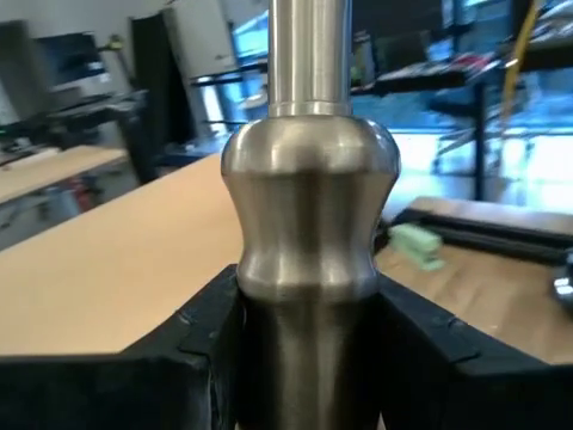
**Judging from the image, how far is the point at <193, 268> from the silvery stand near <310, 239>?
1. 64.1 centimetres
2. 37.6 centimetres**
1.

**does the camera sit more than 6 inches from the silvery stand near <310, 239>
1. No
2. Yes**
1.

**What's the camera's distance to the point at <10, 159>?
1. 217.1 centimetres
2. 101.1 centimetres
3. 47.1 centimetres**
1.

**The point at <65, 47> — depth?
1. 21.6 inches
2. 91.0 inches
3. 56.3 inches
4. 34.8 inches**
2.

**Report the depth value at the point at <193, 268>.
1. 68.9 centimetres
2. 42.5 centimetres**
1.

